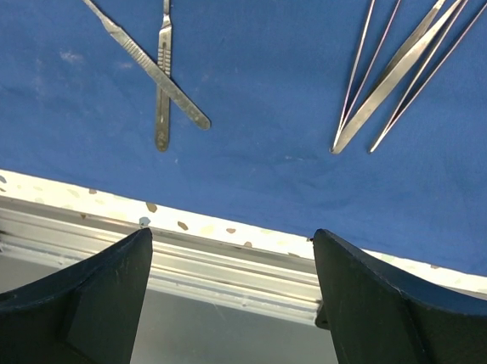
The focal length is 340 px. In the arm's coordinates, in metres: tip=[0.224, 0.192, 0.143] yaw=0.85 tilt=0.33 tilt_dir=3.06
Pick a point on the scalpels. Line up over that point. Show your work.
Scalpels: at (160, 72)
Going straight down, the gripper lands at: (267, 127)
Offset right in the picture ≈ -0.079 m
Offset up in the picture ≈ 0.037 m
Picture right, in the arm's axes = (cos(yaw), sin(yaw)) = (cos(0.85), sin(0.85)) = (0.660, 0.751)
Picture up, in the arm's axes = (-sin(yaw), cos(yaw)) = (-0.751, 0.660)
Move = offset right × picture right + offset up × picture up = -0.079 × (0.660, 0.751) + 0.037 × (-0.751, 0.660) = (-0.080, -0.035) m
Target = tip + move = (0.224, 0.192) + (-0.080, -0.035) = (0.144, 0.157) m
Length of the move = √((-0.080)² + (-0.035)²) = 0.087 m
Lined up already (within 0.02 m)? 0.087 ≥ 0.02, so no
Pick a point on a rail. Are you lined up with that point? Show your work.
Rail: at (59, 235)
Going straight down, the gripper lands at: (267, 127)
Offset right in the picture ≈ -0.245 m
Offset up in the picture ≈ -0.166 m
Picture right, in the arm's axes = (cos(yaw), sin(yaw)) = (cos(0.85), sin(0.85)) = (0.660, 0.751)
Picture up, in the arm's axes = (-sin(yaw), cos(yaw)) = (-0.751, 0.660)
Move = offset right × picture right + offset up × picture up = -0.245 × (0.660, 0.751) + (-0.166) × (-0.751, 0.660) = (-0.037, -0.294) m
Target = tip + move = (0.224, 0.192) + (-0.037, -0.294) = (0.187, -0.102) m
Length of the move = √((-0.037)² + (-0.294)²) = 0.296 m
Lined up (within 0.02 m)? 0.296 ≥ 0.02, so no
